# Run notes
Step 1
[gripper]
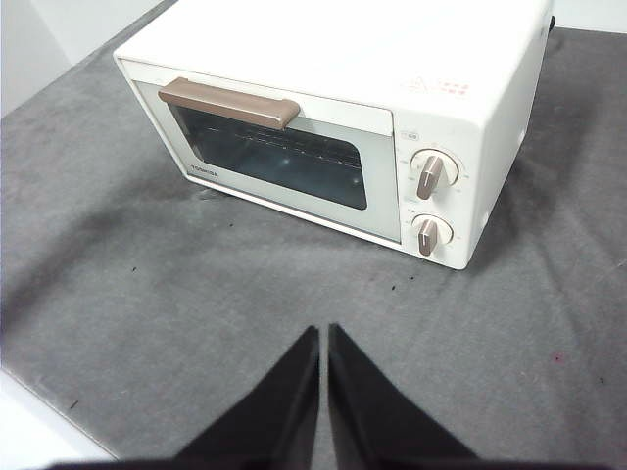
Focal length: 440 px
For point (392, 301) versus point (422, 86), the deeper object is point (392, 301).
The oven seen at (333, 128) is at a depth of 36 cm.
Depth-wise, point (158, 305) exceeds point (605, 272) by 7 cm.
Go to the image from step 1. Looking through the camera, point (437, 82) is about 31 cm away.
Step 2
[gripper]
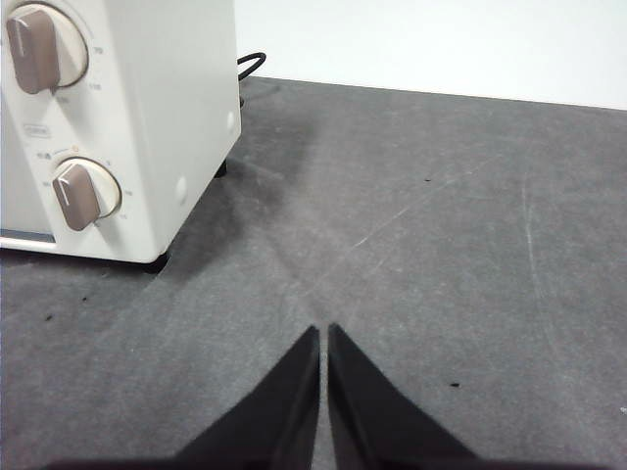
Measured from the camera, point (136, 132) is 23 cm away.
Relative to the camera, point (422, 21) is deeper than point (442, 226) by 24 cm.
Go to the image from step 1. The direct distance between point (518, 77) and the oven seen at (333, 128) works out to 14 cm.
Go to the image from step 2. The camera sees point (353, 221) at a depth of 37 cm.
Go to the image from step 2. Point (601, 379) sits 25 cm from the camera.
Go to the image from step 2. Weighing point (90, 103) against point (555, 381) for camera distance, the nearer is point (90, 103).
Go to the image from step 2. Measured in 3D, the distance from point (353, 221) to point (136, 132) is 19 cm.
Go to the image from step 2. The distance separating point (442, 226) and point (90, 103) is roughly 27 cm.
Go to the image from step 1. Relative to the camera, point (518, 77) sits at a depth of 33 cm.
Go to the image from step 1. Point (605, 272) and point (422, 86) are 26 cm apart.
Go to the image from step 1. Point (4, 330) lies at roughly 50 cm from the camera.
